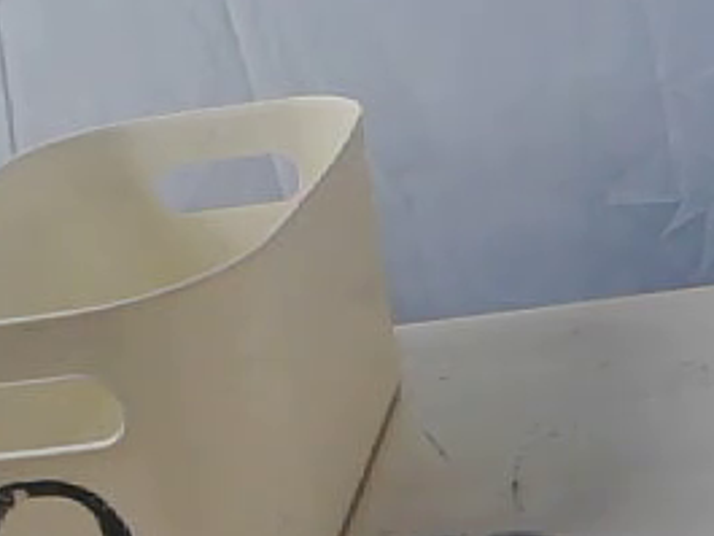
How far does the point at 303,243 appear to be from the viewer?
0.503 m

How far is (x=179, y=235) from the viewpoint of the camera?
27.19 inches

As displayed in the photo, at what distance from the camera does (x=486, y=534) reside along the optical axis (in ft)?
1.741

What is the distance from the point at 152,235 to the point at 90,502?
238mm

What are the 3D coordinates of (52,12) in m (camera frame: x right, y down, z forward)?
(-0.190, -0.161, 0.860)

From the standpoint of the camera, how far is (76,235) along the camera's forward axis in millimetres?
672

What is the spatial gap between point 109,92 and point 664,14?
0.356 meters

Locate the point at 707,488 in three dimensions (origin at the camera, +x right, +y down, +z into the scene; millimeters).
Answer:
(141, 89, 525)

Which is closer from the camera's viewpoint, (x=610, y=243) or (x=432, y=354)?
(x=432, y=354)

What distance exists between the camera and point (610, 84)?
0.793 meters

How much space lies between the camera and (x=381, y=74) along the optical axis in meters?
0.826

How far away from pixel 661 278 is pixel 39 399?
1.582 ft

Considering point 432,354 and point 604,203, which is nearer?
point 432,354

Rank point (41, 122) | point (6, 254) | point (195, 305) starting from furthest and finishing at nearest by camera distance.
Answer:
point (41, 122) > point (6, 254) > point (195, 305)

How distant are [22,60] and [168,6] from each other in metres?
0.108

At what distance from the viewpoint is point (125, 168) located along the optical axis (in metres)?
0.682

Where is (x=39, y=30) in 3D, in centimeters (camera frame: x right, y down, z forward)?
(-20.0, -15.0, 86.8)

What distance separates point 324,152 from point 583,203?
252 millimetres

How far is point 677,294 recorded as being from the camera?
2.285ft

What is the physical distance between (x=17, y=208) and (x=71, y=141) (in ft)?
0.166

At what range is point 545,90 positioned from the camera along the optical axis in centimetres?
80.4

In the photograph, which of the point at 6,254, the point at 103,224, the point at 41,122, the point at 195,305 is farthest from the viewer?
the point at 41,122

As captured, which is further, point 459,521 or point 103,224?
point 103,224
